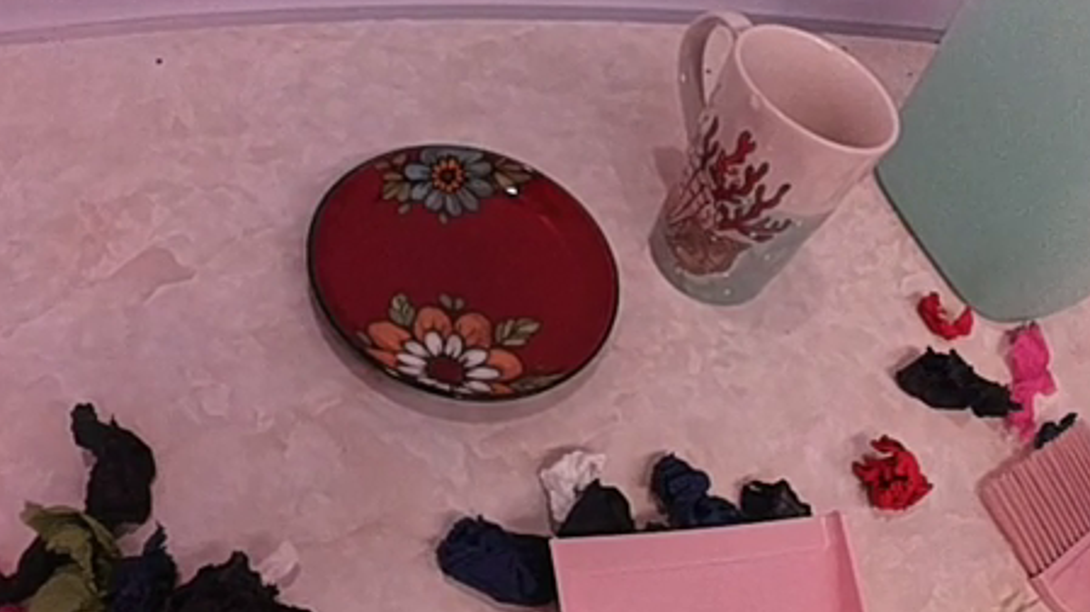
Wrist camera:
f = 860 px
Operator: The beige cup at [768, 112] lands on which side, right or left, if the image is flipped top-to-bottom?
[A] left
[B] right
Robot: [B]
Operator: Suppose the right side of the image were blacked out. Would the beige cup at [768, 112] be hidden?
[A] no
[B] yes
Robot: [B]
